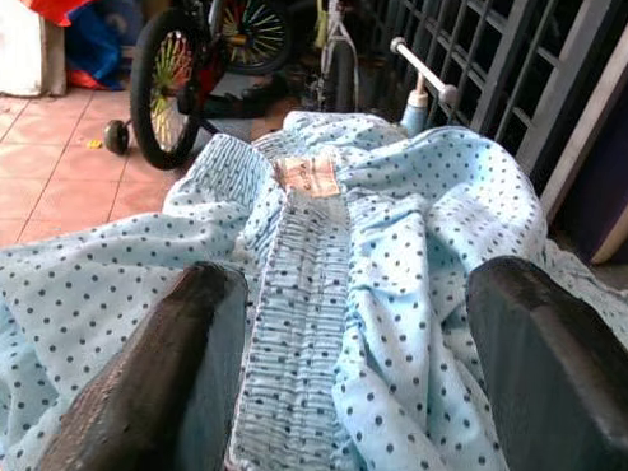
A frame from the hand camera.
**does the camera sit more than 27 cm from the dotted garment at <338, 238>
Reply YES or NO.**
NO

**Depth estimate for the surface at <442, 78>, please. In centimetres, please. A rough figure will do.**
124 cm

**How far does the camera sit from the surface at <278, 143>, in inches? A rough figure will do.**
12 in

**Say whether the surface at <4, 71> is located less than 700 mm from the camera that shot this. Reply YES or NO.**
NO

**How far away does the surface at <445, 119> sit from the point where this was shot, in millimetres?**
1222 mm

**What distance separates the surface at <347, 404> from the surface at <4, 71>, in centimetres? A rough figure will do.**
176 cm

